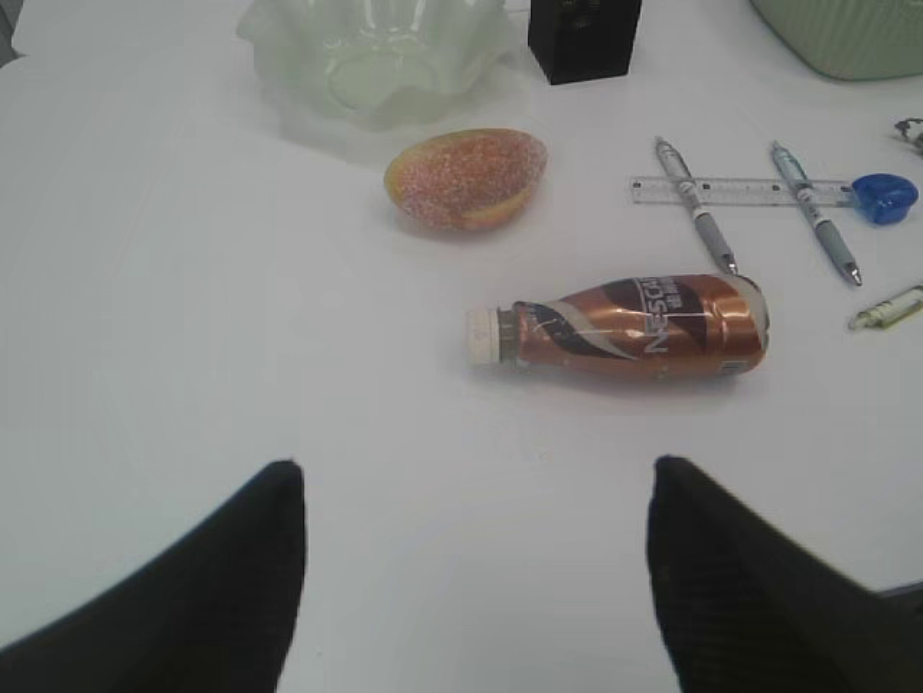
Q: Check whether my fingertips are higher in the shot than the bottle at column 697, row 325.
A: No.
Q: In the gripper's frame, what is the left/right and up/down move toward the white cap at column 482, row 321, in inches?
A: Aligning the claw with the white cap at column 482, row 321 in the tool frame takes 0.3 inches right and 2.8 inches down.
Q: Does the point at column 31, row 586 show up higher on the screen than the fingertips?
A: No.
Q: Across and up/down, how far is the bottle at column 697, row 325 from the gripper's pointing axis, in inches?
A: To center the bottle at column 697, row 325 on the tool axis, the gripper moves 4.8 inches right and 2.6 inches down.
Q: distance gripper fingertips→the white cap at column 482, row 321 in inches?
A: The fingertips are 11.1 inches from the white cap at column 482, row 321.
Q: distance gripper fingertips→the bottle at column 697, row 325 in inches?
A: The fingertips are 11.5 inches from the bottle at column 697, row 325.
